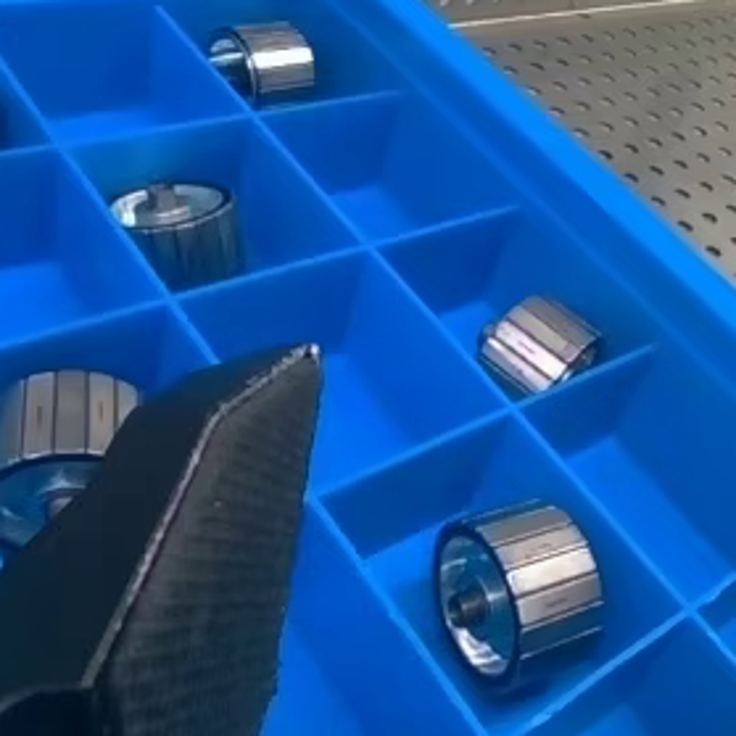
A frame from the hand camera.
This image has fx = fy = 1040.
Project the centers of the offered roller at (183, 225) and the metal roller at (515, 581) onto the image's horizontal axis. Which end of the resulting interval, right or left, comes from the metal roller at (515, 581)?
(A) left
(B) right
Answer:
B
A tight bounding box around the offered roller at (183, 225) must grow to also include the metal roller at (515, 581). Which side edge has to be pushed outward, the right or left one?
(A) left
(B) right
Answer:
B
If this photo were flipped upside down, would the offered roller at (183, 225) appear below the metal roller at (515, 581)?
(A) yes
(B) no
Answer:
A
